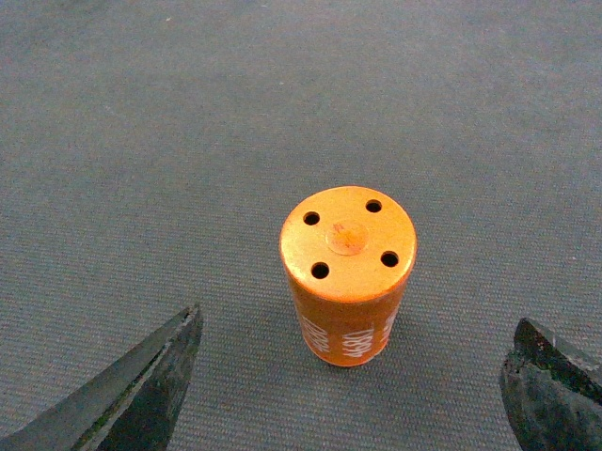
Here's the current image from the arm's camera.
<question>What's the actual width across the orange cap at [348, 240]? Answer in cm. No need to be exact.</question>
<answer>Approx. 4 cm</answer>
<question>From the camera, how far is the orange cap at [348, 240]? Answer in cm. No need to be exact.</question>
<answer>Approx. 13 cm</answer>
